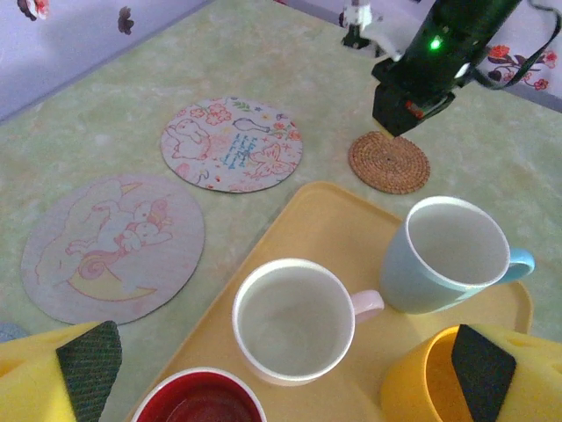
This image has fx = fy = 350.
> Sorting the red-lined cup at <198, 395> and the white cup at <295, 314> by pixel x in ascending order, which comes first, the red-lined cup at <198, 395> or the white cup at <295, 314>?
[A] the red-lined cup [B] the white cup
[A] the red-lined cup
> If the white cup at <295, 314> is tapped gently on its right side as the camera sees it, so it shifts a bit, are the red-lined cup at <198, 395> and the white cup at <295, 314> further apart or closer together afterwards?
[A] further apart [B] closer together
[B] closer together
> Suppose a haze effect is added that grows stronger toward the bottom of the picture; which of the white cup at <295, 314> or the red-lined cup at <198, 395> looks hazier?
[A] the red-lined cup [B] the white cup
[A] the red-lined cup
